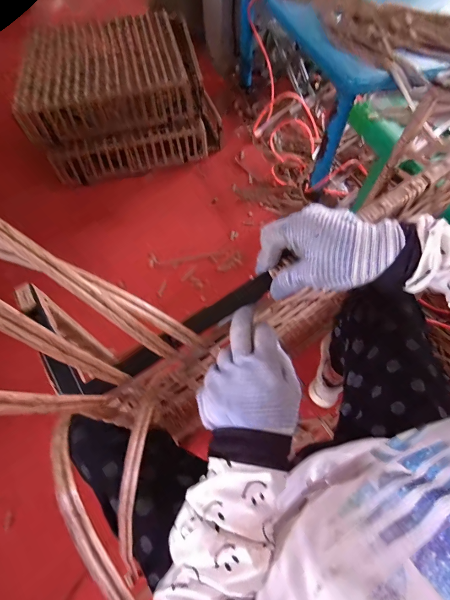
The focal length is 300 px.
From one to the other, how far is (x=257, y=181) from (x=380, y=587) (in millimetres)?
1331

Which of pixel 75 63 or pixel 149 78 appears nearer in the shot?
pixel 149 78

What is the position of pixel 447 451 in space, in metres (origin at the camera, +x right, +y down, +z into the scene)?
(0.148, 0.101, 0.198)

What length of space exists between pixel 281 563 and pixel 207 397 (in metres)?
0.118

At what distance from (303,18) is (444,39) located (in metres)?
0.378

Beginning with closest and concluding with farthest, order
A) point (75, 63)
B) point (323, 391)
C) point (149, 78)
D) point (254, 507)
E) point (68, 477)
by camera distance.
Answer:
point (68, 477) → point (254, 507) → point (323, 391) → point (149, 78) → point (75, 63)

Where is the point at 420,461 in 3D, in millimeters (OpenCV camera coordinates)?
(135, 111, 204)

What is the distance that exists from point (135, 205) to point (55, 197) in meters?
0.268

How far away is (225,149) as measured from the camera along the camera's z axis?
141.7 cm

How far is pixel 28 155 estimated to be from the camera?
3.221ft

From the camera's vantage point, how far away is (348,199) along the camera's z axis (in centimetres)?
113.8

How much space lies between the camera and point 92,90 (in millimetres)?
1084

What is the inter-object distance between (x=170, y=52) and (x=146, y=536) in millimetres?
1560

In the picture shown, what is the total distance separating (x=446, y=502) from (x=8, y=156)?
123.6 cm

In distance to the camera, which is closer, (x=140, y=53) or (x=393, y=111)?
(x=393, y=111)

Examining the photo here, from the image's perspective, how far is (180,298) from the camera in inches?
40.75

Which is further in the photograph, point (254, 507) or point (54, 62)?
point (54, 62)

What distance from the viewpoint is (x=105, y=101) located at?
43.64 inches

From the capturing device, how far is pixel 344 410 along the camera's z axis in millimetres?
480

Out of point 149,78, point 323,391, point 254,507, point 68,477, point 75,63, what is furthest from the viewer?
point 75,63

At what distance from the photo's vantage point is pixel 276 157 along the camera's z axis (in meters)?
1.311

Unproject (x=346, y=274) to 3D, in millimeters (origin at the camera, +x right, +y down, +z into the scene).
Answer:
(97, -20, 238)

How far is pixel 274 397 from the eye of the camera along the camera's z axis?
0.230 m
